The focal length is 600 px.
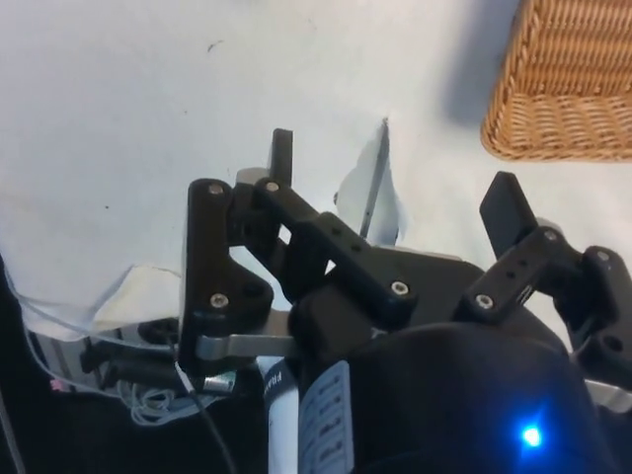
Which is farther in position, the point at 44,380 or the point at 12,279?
the point at 44,380

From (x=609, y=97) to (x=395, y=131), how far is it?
180 mm

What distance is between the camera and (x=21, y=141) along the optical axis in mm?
537

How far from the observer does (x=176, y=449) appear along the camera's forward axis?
34.68 inches

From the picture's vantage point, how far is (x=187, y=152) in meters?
0.552

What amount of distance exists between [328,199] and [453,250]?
15.9cm

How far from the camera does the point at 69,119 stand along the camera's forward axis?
52.2 centimetres

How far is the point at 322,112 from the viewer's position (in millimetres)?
524

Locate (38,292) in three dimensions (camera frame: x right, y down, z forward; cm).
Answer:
(-32.1, 5.2, 69.5)

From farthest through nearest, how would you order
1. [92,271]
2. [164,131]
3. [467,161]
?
1. [92,271]
2. [467,161]
3. [164,131]

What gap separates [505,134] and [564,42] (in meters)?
0.082

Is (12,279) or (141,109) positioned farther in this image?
(12,279)

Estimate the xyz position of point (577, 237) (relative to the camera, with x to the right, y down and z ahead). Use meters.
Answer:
(0.282, -0.011, 0.657)

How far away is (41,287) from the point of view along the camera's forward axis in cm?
69.0

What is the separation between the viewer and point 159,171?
22.37 inches

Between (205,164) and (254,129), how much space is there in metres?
0.062

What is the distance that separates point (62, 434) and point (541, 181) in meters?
0.718

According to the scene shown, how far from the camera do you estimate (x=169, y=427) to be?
0.892 meters

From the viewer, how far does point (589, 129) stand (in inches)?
19.65

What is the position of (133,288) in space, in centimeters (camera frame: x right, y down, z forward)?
(-20.9, 4.7, 68.6)

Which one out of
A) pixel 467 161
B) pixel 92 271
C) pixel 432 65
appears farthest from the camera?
pixel 92 271

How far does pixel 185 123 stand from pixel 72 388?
1.668 ft

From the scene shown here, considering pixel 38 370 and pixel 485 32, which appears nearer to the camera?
pixel 485 32
